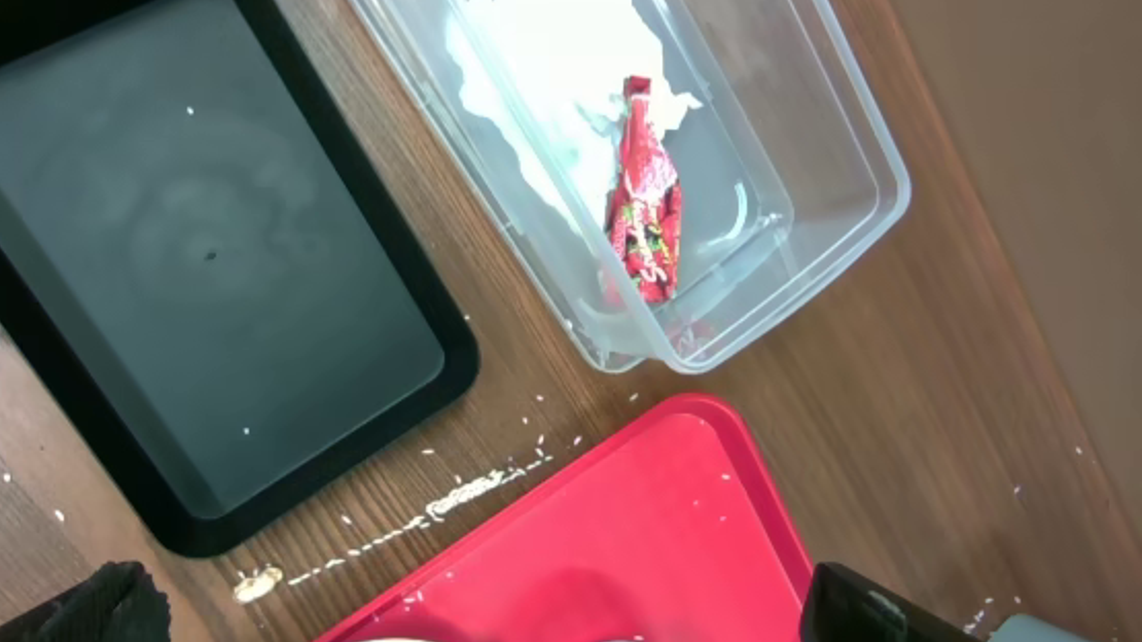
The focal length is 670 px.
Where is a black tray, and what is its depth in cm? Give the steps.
Position in the image: (157, 206)
Edges: (5, 325), (334, 106)
Size in the image = sqrt((334 - 5)^2 + (325 - 106)^2) = 395 px
Actual size ≈ 20.2 cm
Distance from the camera = focal length * actual size / size in the image = 670 * 20.2 / 395 = 34.3 cm
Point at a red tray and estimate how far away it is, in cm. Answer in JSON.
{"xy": [645, 552], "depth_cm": 43.6}
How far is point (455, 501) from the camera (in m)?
0.401
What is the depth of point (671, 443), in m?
0.440
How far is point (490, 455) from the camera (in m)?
0.407
